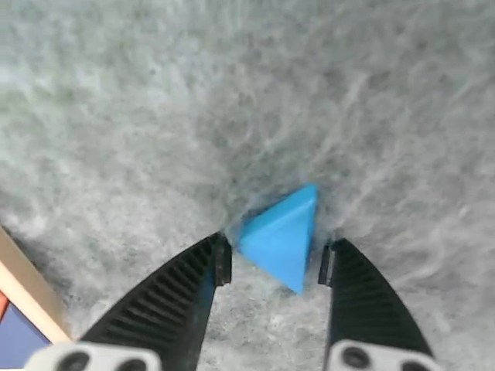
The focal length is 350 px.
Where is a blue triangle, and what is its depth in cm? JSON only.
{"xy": [280, 233], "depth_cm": 10.6}
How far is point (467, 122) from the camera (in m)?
0.087
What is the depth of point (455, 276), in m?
0.120
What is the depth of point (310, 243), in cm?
11.2
